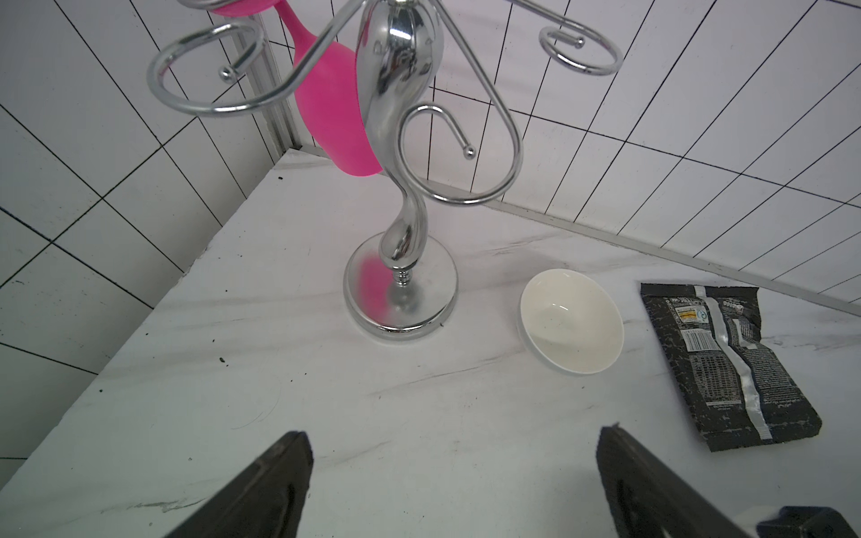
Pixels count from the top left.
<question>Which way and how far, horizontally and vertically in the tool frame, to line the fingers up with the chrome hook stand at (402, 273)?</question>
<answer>Go 5.2 cm to the left and 7.9 cm down.</answer>
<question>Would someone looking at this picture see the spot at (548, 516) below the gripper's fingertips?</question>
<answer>Yes.</answer>
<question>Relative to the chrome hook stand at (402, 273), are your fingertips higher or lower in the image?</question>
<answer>The fingertips are lower in the image.</answer>
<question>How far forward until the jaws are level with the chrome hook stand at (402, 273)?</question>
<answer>Roughly 26.0 cm ahead of the tips.</answer>
